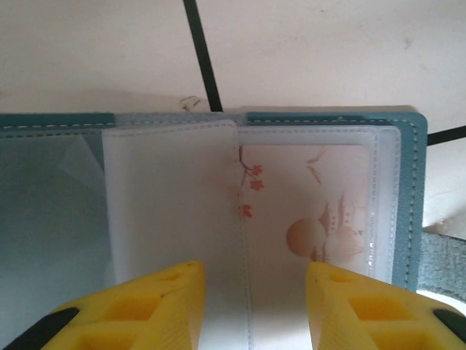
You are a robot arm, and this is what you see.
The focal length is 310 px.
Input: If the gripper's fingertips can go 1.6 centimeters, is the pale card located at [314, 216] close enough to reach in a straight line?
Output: no
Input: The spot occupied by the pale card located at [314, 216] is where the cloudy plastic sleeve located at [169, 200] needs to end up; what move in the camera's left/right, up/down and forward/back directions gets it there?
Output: right: 4.5 centimeters, down: 0.6 centimeters, forward: 0.6 centimeters
